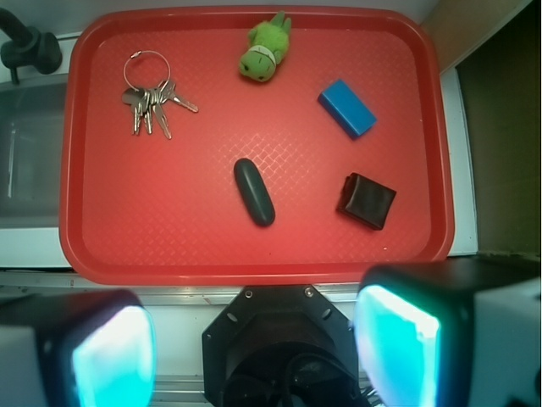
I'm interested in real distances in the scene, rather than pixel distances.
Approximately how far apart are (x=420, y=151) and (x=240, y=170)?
194 mm

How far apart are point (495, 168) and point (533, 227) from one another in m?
0.07

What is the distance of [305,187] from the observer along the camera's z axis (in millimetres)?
285

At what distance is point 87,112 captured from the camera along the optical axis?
0.940 feet

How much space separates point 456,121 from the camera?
1.013 feet

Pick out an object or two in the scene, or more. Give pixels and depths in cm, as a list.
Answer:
- blue block (346,108): 28.0 cm
- black box (367,199): 26.0 cm
- green animal (265,49): 26.8 cm
- red tray (170,229): 27.8 cm

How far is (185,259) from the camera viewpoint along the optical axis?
0.905 ft

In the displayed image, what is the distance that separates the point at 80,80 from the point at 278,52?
21.0 cm

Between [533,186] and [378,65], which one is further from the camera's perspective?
[378,65]

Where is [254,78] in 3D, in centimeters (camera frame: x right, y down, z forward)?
(-0.3, -13.1, 28.1)

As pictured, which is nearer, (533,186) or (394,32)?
(533,186)

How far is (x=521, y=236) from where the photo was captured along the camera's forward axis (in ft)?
0.81

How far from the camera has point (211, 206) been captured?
0.923 ft

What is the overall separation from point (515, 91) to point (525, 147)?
0.05 metres

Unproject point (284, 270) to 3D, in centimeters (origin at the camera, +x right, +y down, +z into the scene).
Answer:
(2.7, 6.0, 27.0)

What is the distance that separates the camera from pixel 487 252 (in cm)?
28.8

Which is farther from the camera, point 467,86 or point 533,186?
point 467,86

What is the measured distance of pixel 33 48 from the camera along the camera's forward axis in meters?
0.27
